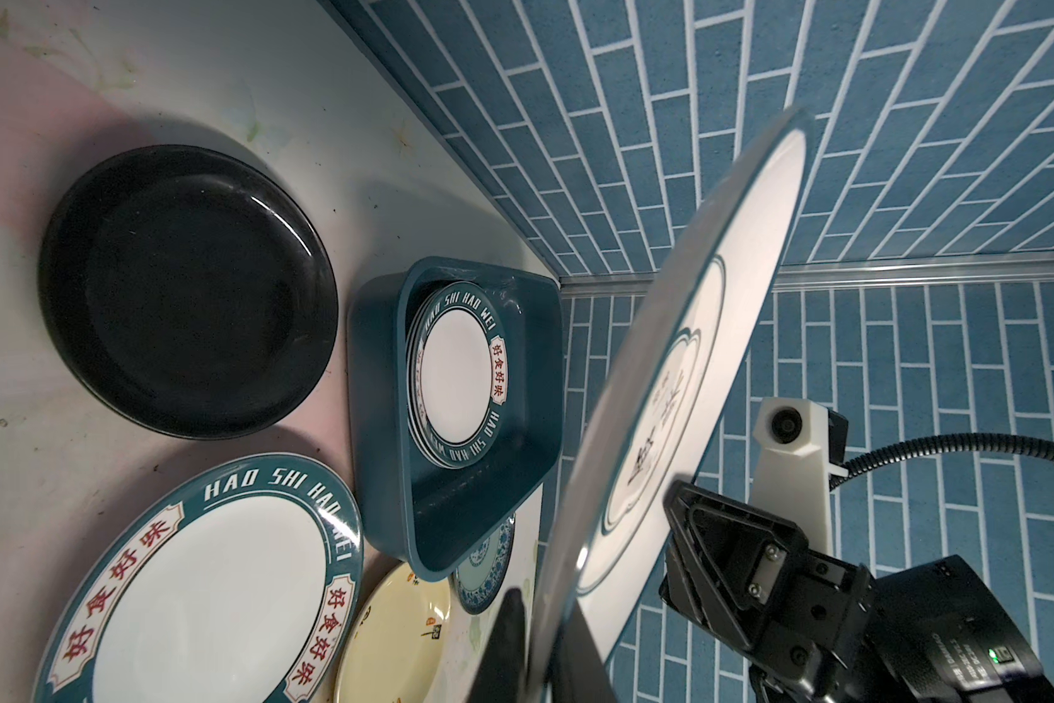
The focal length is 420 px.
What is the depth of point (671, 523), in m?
0.195
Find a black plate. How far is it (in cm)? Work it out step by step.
Position in the image: (189, 297)
Endpoints: (113, 408), (264, 176)
Apparent span = sqrt((264 - 113)^2 + (408 - 176)^2) = 277 px
Actual span: about 14.1 cm
Depth = focal length * actual span / apparent span = 420 * 14.1 / 277 = 21.4 cm
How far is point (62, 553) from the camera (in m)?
0.195
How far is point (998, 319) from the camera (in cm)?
62.0
